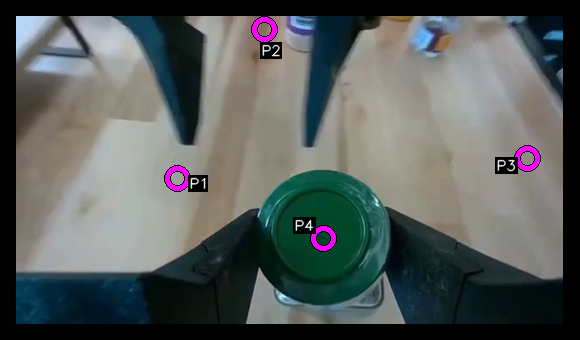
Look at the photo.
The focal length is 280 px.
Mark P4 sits 86 mm from the camera.
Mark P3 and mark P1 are 308 mm apart.
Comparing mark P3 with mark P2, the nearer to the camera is mark P3.
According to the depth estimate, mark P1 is 220 mm from the camera.
